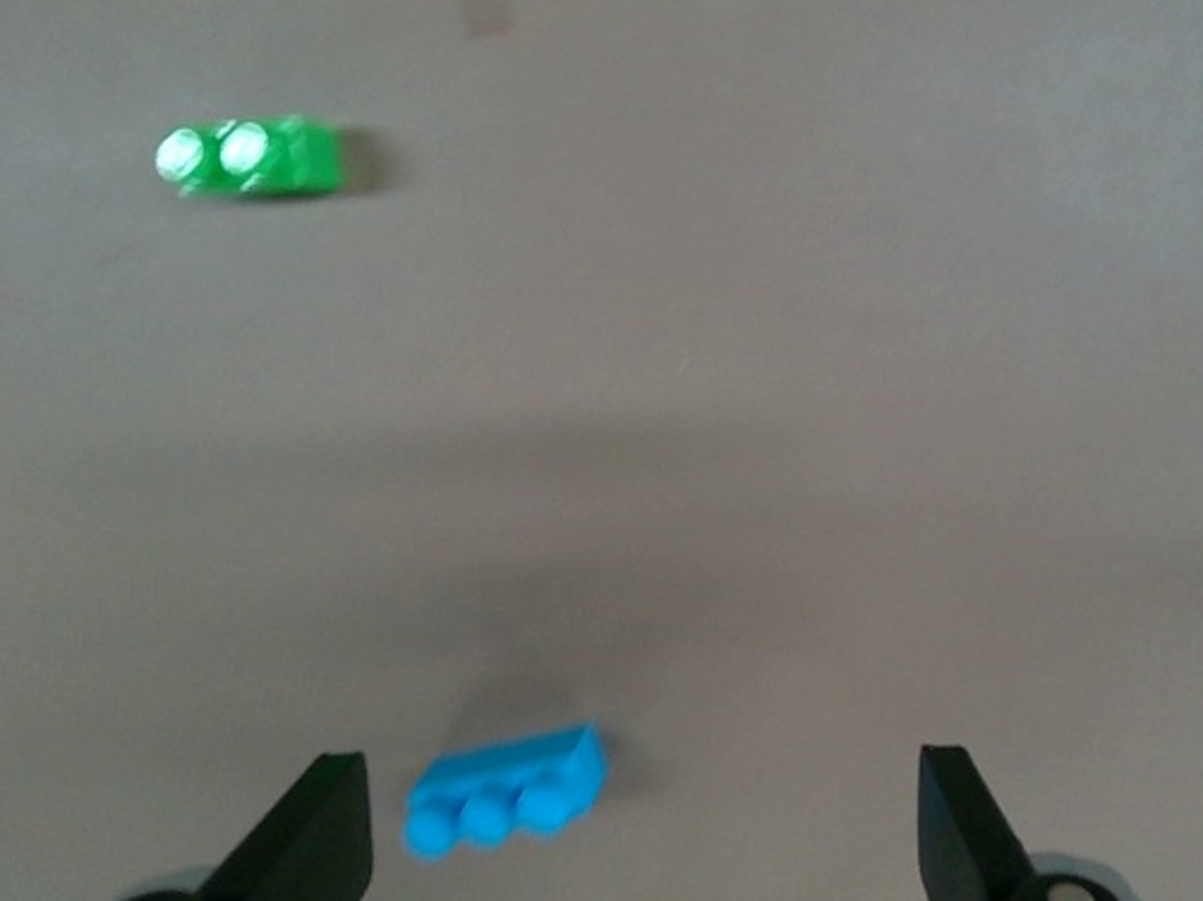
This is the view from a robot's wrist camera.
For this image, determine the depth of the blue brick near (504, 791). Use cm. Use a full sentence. The camera sees the blue brick near (504, 791) at a depth of 47.4 cm.
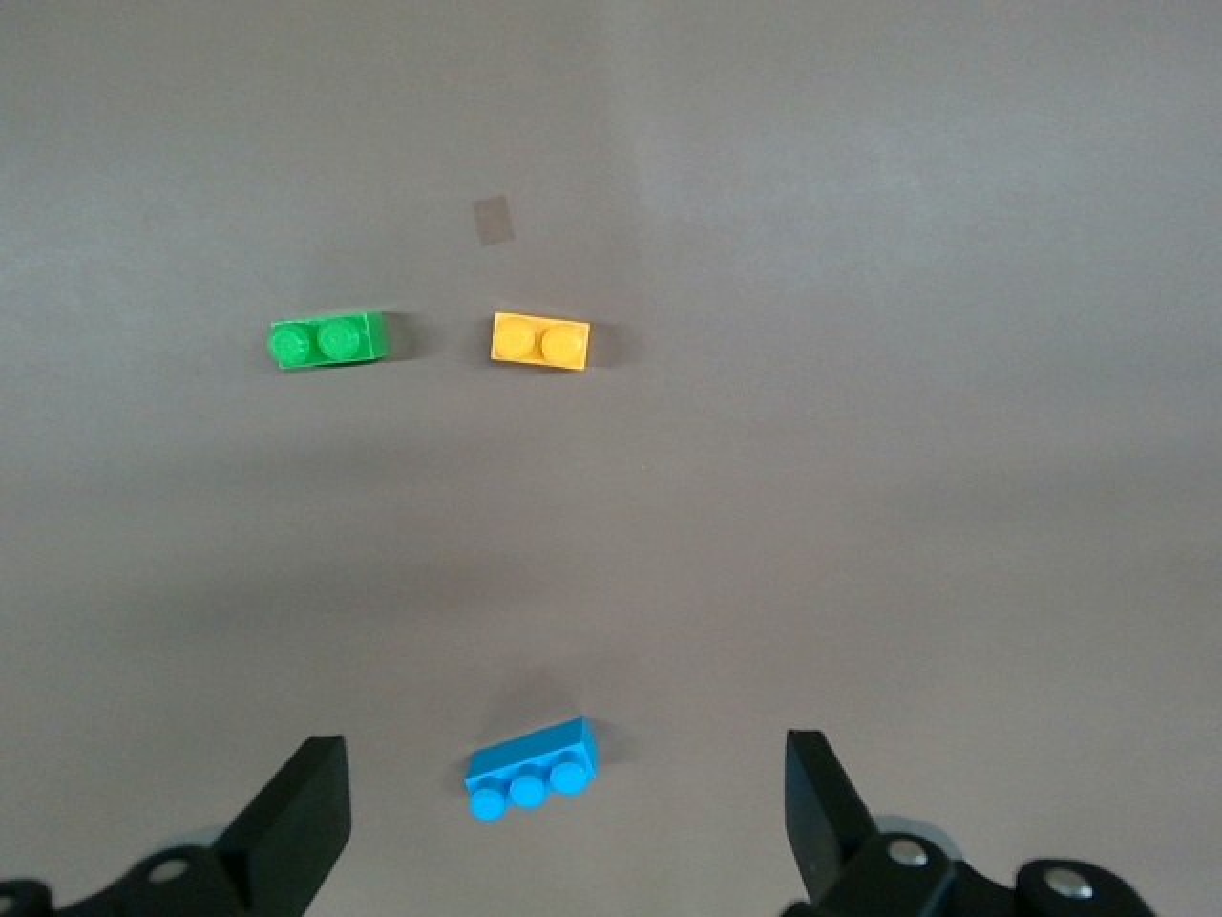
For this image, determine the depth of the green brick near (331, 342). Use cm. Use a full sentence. The camera sees the green brick near (331, 342) at a depth of 46.8 cm.
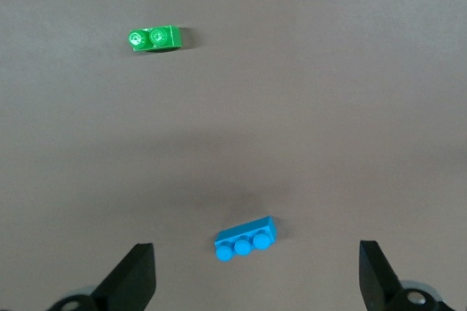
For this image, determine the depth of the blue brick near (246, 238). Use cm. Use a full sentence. The camera sees the blue brick near (246, 238) at a depth of 55.3 cm.
